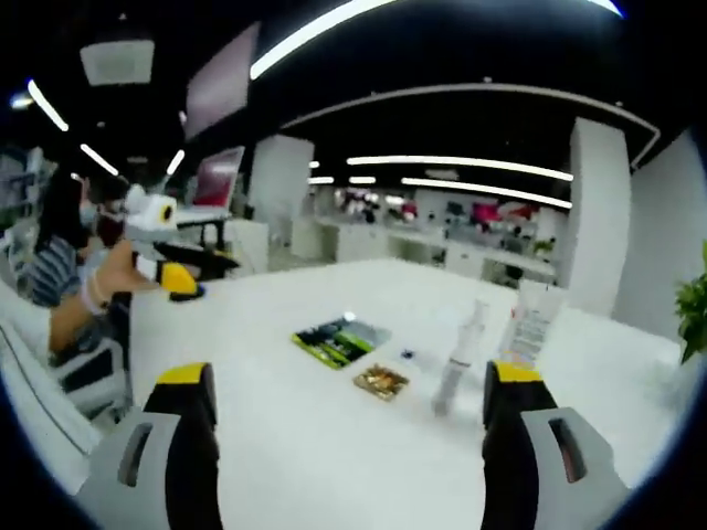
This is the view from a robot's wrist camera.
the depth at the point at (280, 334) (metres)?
I'd say 0.392 metres.
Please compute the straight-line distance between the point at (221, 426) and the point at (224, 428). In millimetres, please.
Straight line: 5 millimetres.
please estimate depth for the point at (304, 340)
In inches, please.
14.8 inches from the camera.
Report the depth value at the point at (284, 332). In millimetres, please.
About 399 millimetres.
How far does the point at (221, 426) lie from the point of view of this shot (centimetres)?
Somewhere near 17.6 centimetres.
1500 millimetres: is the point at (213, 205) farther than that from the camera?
Nope.
